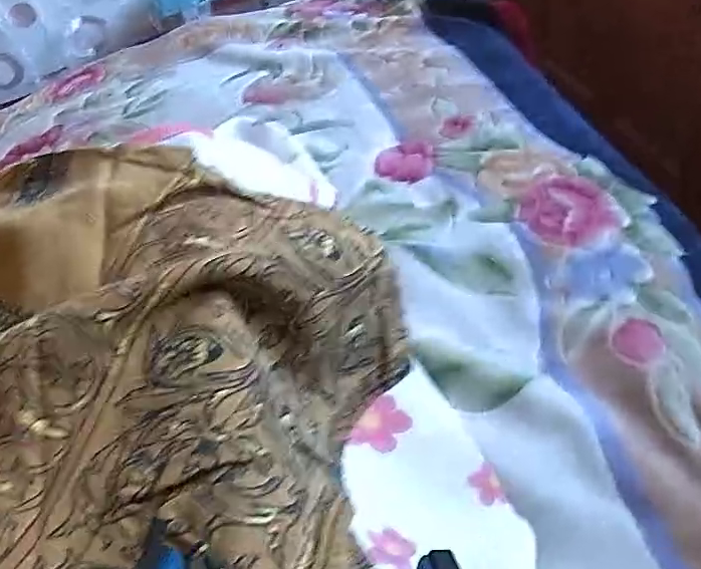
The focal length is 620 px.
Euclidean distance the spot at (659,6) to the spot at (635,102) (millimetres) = 268
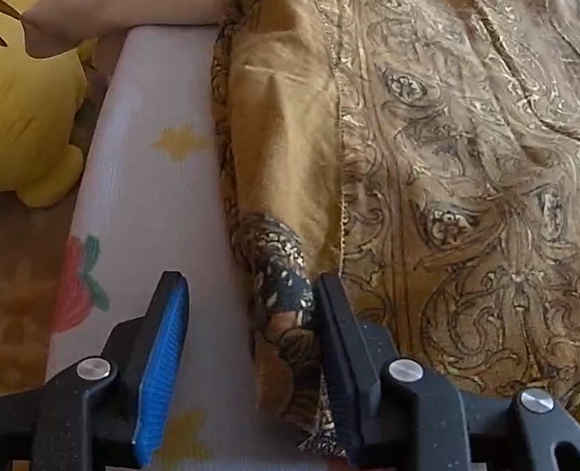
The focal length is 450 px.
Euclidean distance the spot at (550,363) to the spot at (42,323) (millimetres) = 355
